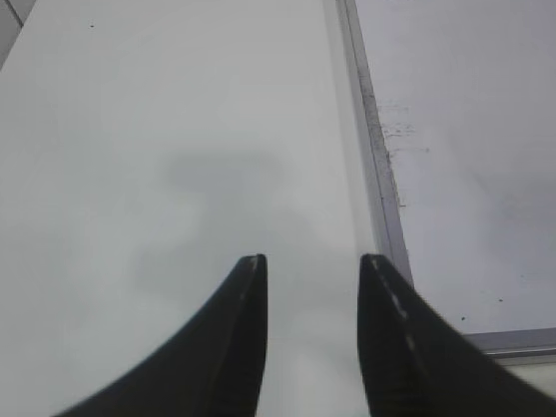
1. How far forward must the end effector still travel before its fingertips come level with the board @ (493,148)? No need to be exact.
27 cm
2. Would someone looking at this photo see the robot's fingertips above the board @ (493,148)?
No
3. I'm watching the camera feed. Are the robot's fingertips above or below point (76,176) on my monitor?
Below
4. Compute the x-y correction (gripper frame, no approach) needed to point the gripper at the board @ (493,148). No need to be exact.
Right: 14 cm and down: 5 cm
